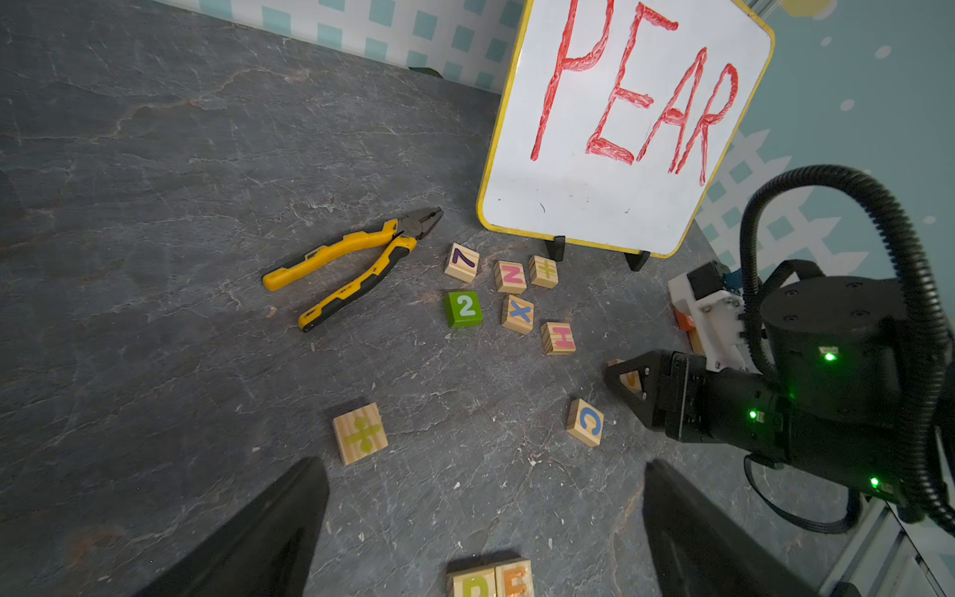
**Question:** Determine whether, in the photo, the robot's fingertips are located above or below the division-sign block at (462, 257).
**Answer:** Below

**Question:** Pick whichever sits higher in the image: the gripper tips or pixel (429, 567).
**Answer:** The gripper tips

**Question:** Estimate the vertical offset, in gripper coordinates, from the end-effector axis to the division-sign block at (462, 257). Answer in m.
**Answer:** 0.04 m down

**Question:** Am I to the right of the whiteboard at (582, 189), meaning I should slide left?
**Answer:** No

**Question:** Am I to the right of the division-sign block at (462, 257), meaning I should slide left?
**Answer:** Yes

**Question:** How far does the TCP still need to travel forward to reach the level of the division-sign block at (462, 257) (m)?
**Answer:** ~0.25 m

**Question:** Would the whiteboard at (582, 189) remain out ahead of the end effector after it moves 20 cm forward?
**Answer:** Yes

